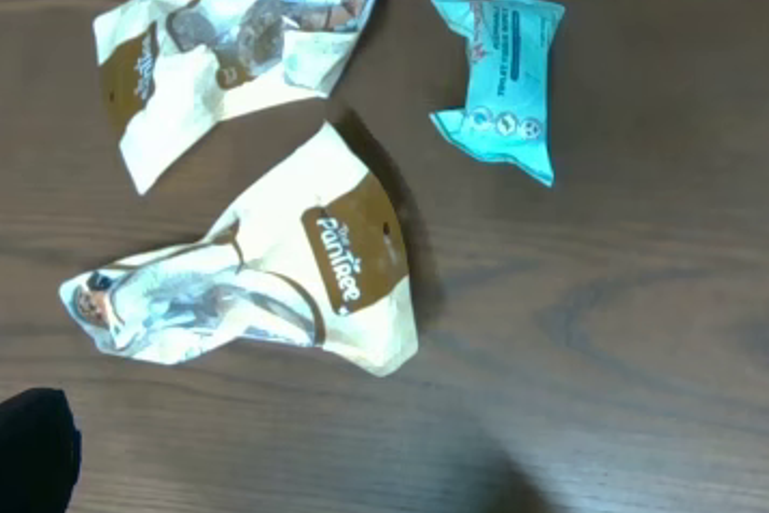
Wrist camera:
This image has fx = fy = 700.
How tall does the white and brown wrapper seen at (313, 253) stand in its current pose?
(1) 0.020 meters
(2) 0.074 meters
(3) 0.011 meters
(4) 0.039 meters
4
